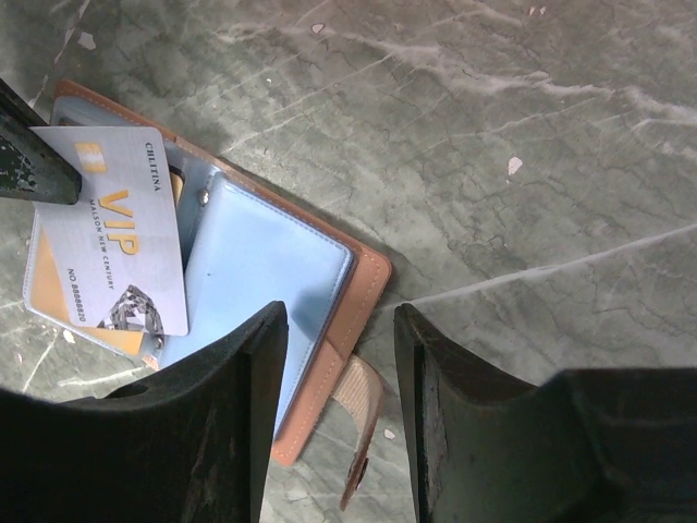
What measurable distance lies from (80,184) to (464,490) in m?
0.159

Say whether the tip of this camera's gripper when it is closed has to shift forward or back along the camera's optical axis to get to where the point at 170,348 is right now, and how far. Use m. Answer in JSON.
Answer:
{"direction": "forward", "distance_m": 0.031}

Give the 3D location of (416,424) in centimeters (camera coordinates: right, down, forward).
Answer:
(1.5, 4.3, 11.0)

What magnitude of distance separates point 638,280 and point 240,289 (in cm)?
13.3

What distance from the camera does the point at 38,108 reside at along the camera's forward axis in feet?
0.635

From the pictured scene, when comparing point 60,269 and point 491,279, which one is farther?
point 60,269

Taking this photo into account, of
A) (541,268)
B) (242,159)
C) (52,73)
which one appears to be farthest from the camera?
(52,73)

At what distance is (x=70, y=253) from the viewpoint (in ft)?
0.561

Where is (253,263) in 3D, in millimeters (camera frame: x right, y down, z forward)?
(-38, 2, 158)

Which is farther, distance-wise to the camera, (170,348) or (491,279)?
(170,348)

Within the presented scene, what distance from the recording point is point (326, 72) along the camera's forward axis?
0.145 m

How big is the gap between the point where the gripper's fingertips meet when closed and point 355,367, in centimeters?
2.9

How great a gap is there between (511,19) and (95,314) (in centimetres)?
19.2

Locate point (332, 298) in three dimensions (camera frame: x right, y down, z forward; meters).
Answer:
(-0.008, 0.014, 0.150)

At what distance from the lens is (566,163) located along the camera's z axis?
0.412ft

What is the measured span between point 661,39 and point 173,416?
0.143m

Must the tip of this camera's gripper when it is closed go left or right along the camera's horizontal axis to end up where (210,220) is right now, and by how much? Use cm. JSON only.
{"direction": "left", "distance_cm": 5.2}

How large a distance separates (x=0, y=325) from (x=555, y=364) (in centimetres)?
28.2

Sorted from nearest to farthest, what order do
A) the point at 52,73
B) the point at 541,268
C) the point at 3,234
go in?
1. the point at 541,268
2. the point at 52,73
3. the point at 3,234

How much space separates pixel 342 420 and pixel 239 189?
0.323 feet

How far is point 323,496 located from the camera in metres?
0.183

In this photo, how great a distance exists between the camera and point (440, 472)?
3.22 inches

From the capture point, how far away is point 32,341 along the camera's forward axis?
0.757ft

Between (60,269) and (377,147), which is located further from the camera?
(60,269)

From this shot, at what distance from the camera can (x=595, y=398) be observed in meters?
0.035

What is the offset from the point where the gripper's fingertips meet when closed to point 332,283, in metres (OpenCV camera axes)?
(-0.005, -0.008, -0.001)

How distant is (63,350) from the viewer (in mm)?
223
